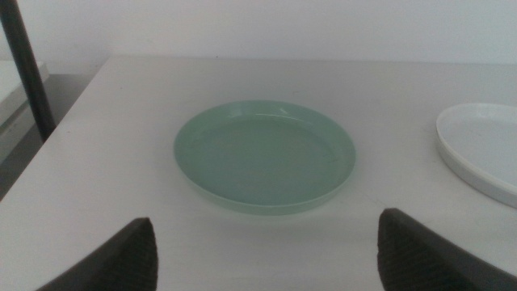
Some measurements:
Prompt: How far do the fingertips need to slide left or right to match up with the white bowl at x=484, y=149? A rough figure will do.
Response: Right by 24cm.

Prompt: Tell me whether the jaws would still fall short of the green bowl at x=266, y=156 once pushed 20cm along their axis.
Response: Yep.

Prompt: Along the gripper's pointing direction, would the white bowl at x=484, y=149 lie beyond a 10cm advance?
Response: Yep.

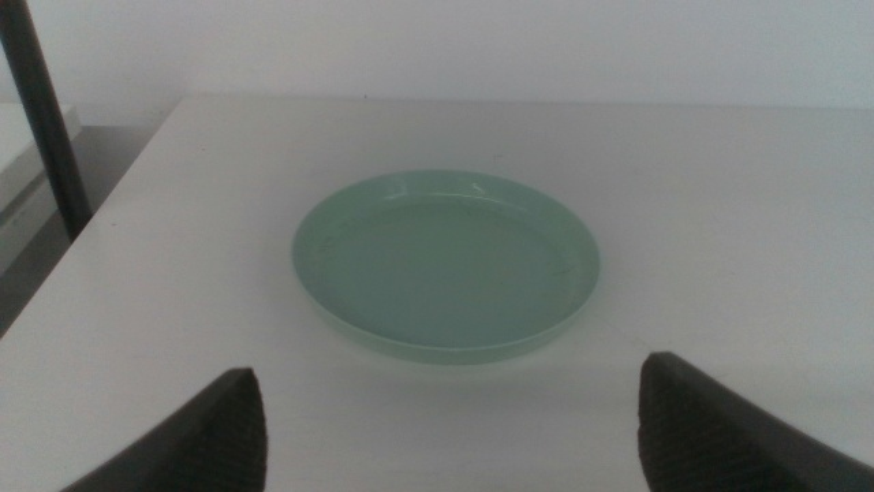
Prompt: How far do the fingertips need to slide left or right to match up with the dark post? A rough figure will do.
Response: Left by 24cm.

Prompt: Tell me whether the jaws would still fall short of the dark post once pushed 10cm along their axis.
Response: Yep.

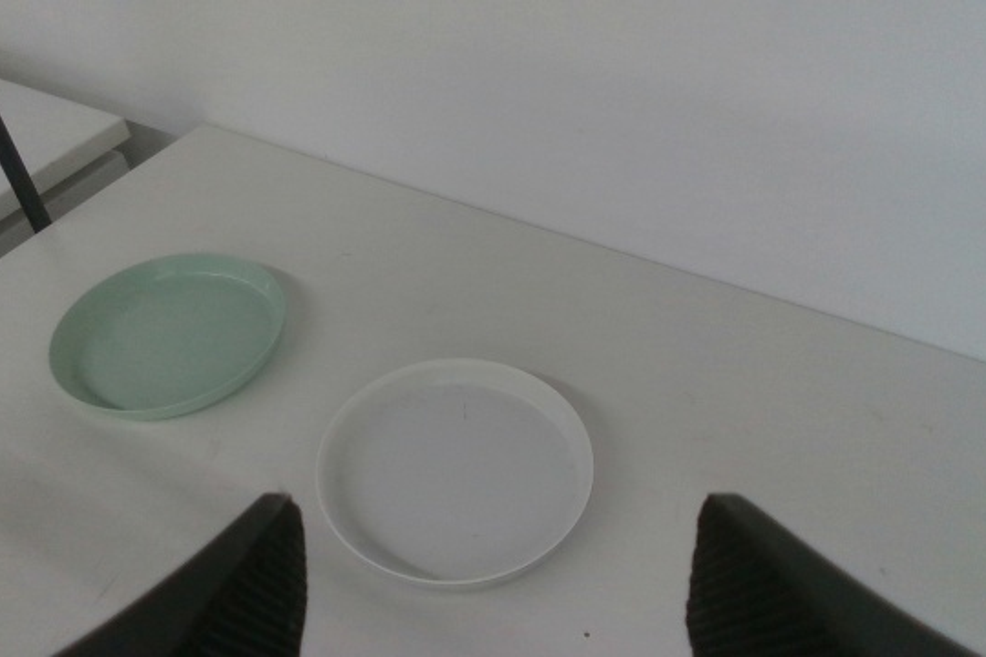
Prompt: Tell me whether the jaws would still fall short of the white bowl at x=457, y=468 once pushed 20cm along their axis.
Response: Yep.

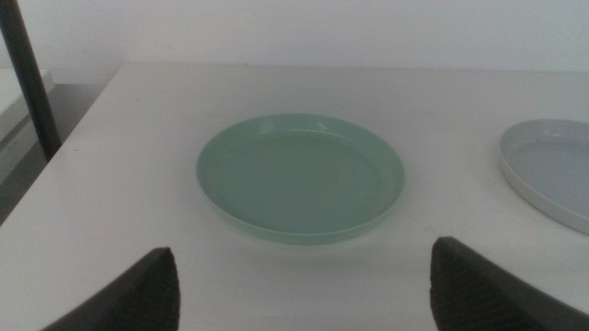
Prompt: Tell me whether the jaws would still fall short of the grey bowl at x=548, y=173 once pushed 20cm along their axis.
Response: Yep.

